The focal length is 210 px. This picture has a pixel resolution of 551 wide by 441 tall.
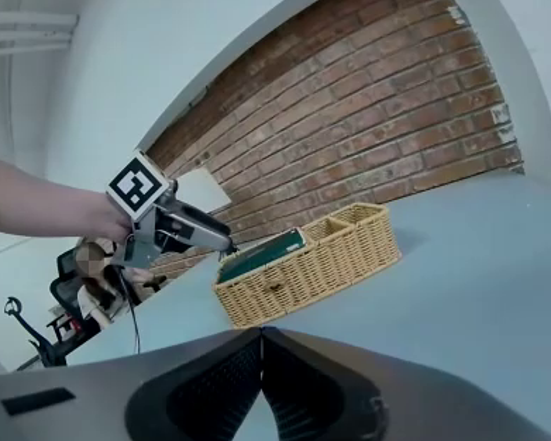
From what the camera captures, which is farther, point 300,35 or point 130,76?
point 130,76

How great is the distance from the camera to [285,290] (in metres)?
0.31

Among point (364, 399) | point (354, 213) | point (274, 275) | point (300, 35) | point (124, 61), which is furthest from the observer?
point (124, 61)

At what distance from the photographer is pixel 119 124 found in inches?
38.46

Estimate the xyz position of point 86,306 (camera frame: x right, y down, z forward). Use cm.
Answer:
(-106.6, 48.1, 89.8)

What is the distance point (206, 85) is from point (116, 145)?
0.74 metres

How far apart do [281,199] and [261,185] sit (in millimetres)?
100

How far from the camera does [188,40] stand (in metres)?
0.63

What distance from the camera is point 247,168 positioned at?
85.0cm

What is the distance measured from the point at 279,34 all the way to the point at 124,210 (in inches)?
30.02

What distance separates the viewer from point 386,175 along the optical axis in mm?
625

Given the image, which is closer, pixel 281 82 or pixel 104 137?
pixel 281 82

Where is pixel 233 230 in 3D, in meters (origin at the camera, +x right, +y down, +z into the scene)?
(-0.200, 0.046, 0.993)

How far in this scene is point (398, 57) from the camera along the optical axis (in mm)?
494

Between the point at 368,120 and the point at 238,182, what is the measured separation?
54.7 centimetres

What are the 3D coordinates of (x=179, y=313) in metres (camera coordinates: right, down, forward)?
(-0.244, 0.238, 0.485)

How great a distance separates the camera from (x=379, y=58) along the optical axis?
1.703 ft

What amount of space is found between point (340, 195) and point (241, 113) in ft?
1.60

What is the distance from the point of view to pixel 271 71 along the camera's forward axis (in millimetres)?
674

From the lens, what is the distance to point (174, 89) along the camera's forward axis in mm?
729

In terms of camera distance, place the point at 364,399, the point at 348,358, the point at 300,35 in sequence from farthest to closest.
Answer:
the point at 300,35, the point at 348,358, the point at 364,399

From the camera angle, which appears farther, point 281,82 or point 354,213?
point 281,82

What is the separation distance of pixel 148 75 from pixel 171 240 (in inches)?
36.70
